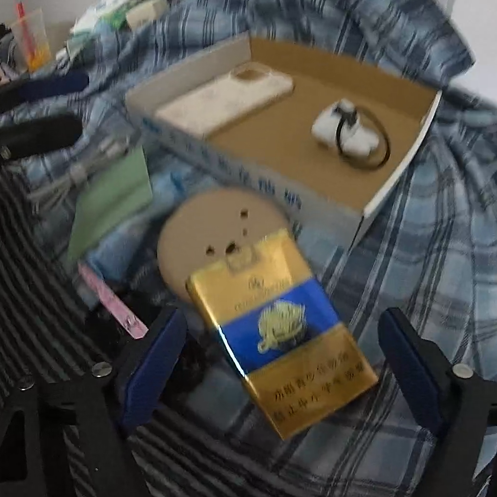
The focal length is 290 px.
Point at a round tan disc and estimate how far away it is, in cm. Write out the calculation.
Pixel: (204, 223)
Endpoints: (160, 271), (263, 196)
Apparent size = sqrt((263 - 160)**2 + (271 - 196)**2) = 127 px
True size ~ 7.8 cm
Depth = focal length * true size / apparent size = 290 * 7.8 / 127 = 17.8 cm
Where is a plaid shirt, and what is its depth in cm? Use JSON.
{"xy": [495, 246], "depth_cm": 17.1}
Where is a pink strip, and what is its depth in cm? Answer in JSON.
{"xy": [113, 299], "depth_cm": 13.2}
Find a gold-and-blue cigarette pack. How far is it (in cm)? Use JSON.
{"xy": [285, 342], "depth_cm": 12.0}
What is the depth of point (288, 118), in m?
0.26
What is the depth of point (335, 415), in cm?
11.7
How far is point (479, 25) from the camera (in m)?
0.25
